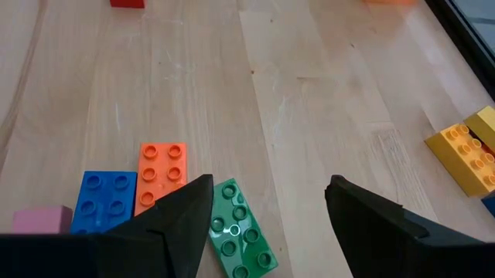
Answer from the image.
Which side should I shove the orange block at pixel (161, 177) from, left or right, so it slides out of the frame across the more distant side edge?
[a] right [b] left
[b]
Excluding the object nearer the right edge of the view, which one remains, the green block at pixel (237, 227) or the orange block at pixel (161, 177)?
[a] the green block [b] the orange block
[b]
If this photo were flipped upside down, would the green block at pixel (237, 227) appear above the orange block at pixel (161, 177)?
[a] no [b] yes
[b]
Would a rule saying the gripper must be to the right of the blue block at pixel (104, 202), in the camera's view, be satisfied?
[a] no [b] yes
[b]
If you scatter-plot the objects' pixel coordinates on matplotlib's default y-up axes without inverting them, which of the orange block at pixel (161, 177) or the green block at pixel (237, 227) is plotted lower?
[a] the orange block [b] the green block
[a]
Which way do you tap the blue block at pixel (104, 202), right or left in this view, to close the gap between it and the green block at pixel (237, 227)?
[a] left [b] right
[b]
